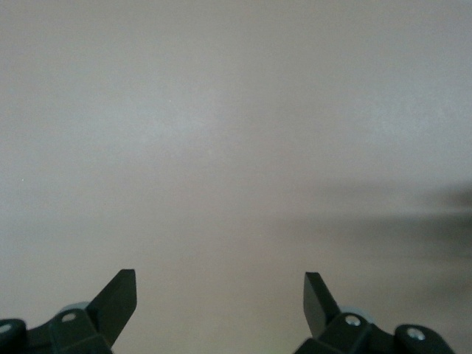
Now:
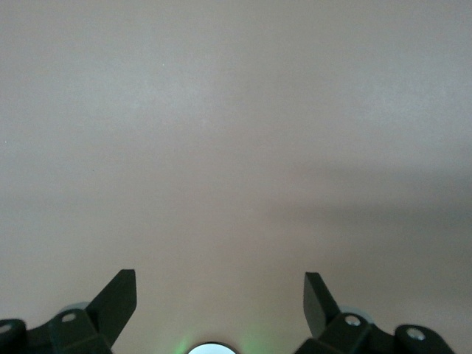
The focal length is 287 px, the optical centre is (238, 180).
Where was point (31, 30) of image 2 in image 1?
[48, 77]
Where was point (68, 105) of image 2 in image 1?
[81, 142]
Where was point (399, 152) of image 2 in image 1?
[403, 173]
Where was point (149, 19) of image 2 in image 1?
[156, 60]
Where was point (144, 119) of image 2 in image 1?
[153, 153]
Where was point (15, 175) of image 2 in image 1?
[30, 211]
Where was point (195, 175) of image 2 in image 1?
[203, 204]
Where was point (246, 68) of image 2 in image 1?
[248, 100]
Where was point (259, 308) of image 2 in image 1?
[273, 337]
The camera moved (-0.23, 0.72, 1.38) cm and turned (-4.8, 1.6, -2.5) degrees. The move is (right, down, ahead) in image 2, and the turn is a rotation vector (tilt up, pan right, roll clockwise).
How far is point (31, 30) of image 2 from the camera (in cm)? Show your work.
In image 1: (48, 77)
Lens distortion: small
With the camera's turn undone = (48, 77) rotated by (4.8, -1.6, 2.5) degrees = (35, 38)
Parallax in y = 38 − 30 = 8 px, too small to triangulate
Depth ≈ 57.1 cm
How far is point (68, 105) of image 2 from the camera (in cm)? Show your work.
In image 1: (81, 142)
Lens distortion: small
With the camera's turn undone = (81, 142) rotated by (4.8, -1.6, 2.5) degrees = (70, 109)
Parallax in y = 109 − 105 = 4 px, too small to triangulate
Depth ≈ 59.5 cm
